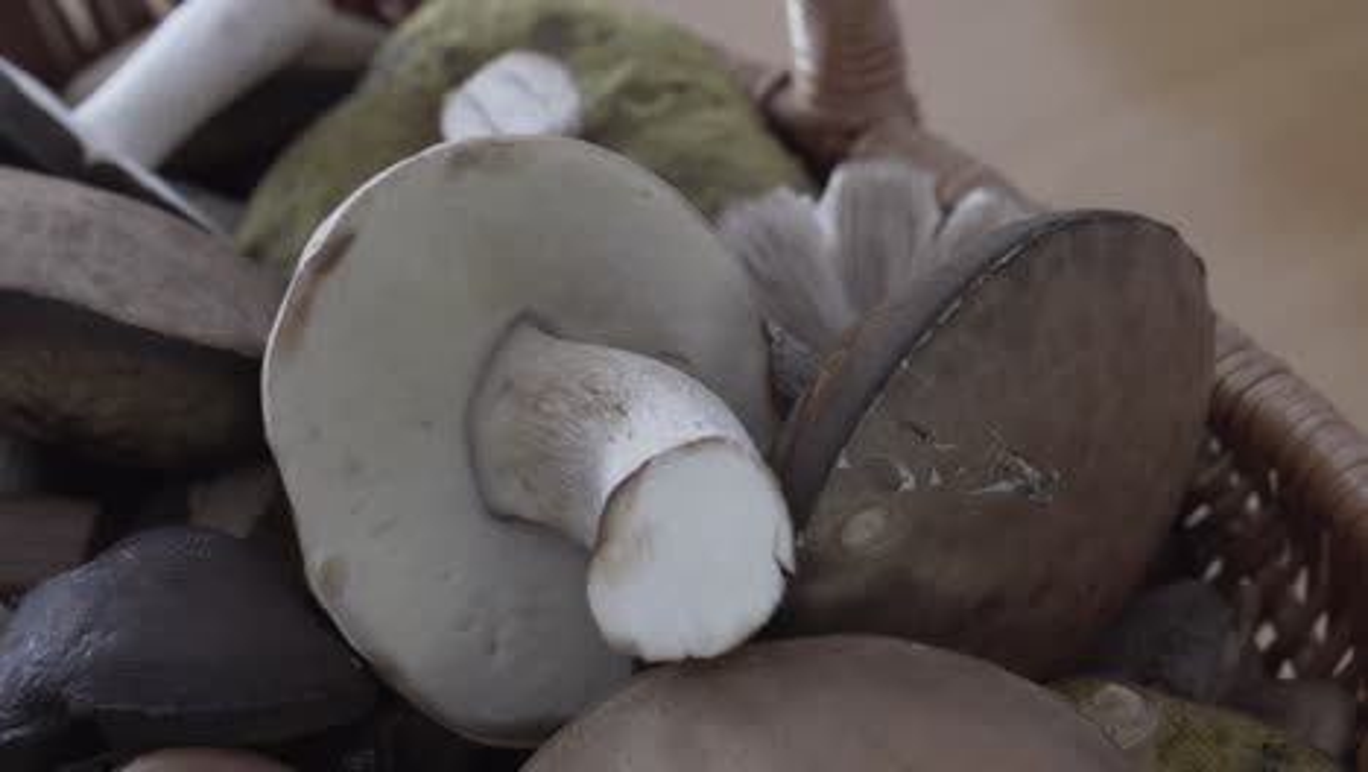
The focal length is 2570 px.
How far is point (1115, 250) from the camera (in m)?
0.41
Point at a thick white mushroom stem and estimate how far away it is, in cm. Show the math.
Position in the image: (635, 489)
Edges: (498, 349), (761, 624)
Apparent size = sqrt((761 - 498)**2 + (624 - 349)**2) = 381 px
Physical size ~ 5.6 cm
Distance from the camera = focal length * physical size / apparent size = 2570 * 5.6 / 381 = 37.8 cm
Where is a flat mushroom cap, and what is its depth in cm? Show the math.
Position in the image: (422, 378)
Edges: (410, 700), (551, 138)
Apparent size = sqrt((551 - 410)**2 + (700 - 138)**2) = 579 px
Physical size ~ 9.4 cm
Distance from the camera = focal length * physical size / apparent size = 2570 * 9.4 / 579 = 41.7 cm
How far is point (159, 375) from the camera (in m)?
0.44
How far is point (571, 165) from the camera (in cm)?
41.4
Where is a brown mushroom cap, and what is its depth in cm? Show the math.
Position in the image: (1007, 440)
Edges: (814, 633), (1176, 235)
Apparent size = sqrt((1176 - 814)**2 + (633 - 235)**2) = 538 px
Physical size ~ 8.4 cm
Distance from the camera = focal length * physical size / apparent size = 2570 * 8.4 / 538 = 40.1 cm
